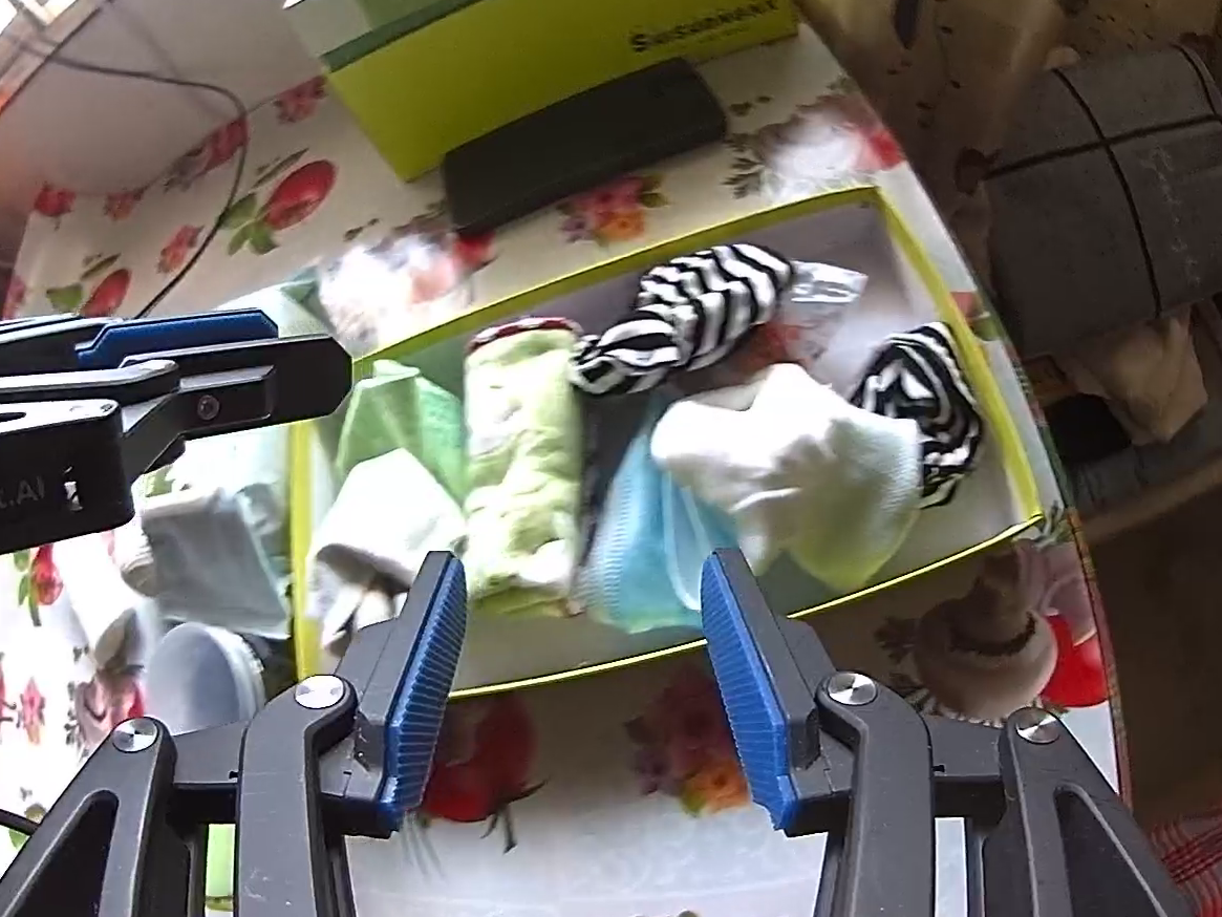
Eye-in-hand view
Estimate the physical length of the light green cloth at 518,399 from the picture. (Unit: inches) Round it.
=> 4 inches.
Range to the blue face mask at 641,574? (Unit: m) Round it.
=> 0.21 meters.
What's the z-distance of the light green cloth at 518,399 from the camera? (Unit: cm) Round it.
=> 24 centimeters.
